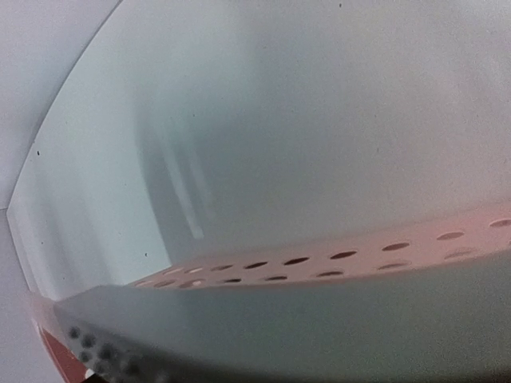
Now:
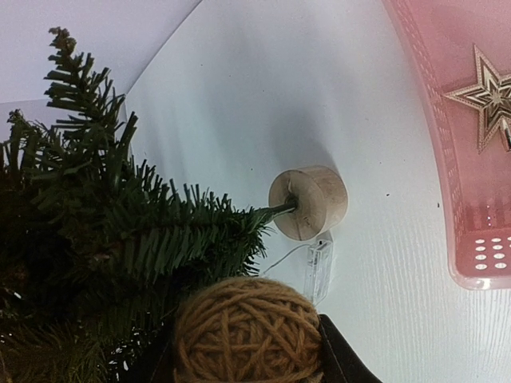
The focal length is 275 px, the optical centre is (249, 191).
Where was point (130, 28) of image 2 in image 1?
out of view
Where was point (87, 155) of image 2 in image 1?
moved
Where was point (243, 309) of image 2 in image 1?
moved
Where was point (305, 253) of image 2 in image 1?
out of view
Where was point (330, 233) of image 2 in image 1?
out of view
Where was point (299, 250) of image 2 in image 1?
out of view
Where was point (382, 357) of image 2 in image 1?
out of view
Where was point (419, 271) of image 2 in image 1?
out of view
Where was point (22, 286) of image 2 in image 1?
on the gripper
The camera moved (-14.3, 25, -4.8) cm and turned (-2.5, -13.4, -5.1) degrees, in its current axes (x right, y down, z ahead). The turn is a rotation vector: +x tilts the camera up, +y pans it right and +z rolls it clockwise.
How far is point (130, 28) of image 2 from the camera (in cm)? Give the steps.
In image 1: out of view, so can't triangulate
Depth ~ 44.6 cm
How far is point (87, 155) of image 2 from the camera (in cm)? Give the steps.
In image 1: it moved, so can't triangulate
Depth ~ 9.2 cm
